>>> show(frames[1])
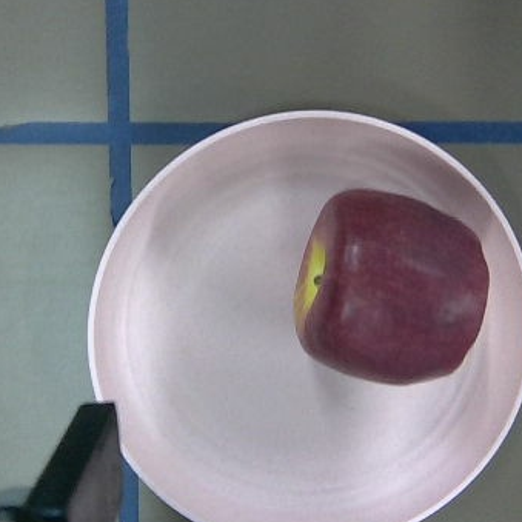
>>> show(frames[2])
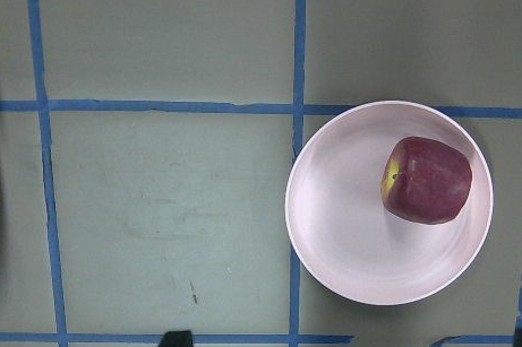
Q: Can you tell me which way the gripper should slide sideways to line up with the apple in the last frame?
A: Right.
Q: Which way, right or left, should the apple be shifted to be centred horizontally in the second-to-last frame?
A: Left.
